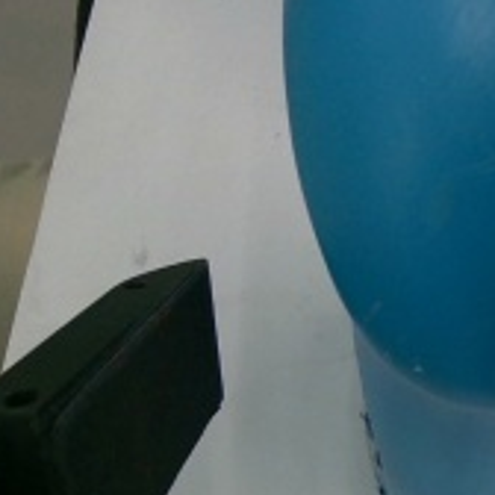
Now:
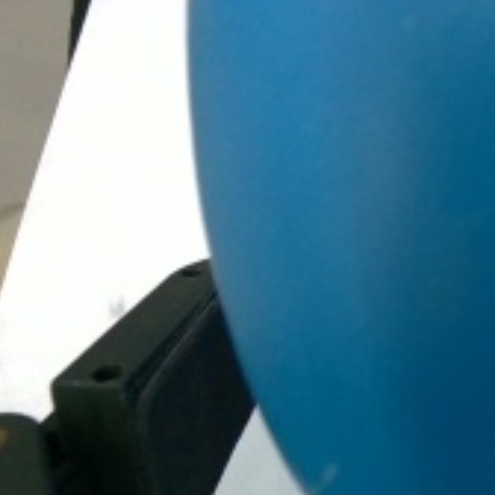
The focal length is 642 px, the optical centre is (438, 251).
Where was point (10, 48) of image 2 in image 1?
out of view
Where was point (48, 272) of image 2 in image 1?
[76, 225]
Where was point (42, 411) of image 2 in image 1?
hidden
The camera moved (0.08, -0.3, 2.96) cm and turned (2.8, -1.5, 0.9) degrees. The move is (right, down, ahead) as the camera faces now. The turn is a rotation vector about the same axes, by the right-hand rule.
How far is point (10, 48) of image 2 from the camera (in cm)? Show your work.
Same point in image 1: out of view, so can't triangulate
Depth ~ 123.2 cm
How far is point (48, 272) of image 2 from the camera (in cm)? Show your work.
Same point in image 1: (76, 225)
Lens distortion: small
Corrected for the turn = (76, 225) rotated by (-2.8, 1.5, -0.9) degrees = (98, 262)
Shift in x = 98 - 48 = 50 px
Pixels from centre = 98 - 438 = -340 px
Depth = (focal length * move right - pixels from centre * move ahead) / shift = (642 * 0.08 - (-340) * 2.96) / 50 = (51.36 - (-1006.4)) / 50 = 1057.76 / 50 = 21.2 cm
